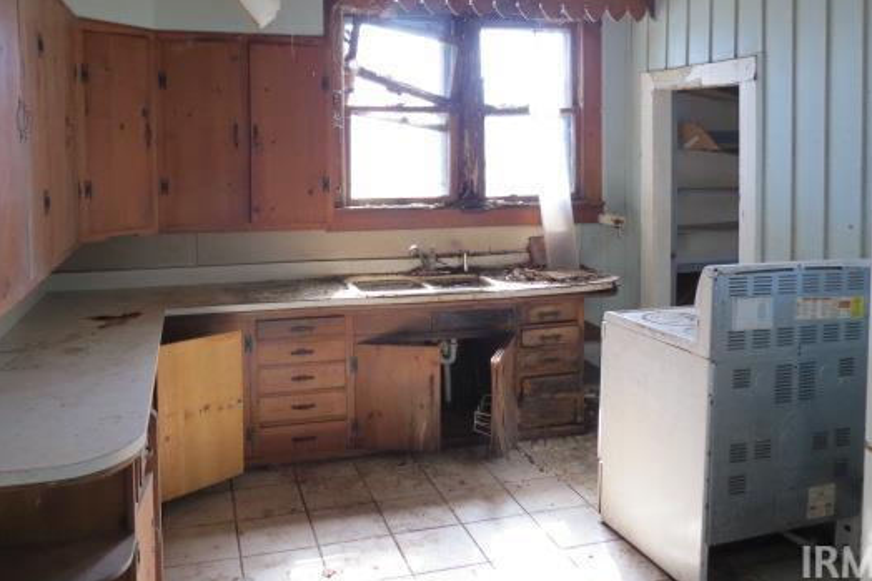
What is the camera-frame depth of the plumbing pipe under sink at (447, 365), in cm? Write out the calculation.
Edges: (449, 339), (449, 404)
Real size across the view ~ 37.2 cm
Size in pixels = 404 - 339 = 65 px
Focal length ~ 740 px
Distance from the camera = focal length * real size / size in pixels = 740 * 37.2 / 65 = 423.5 cm
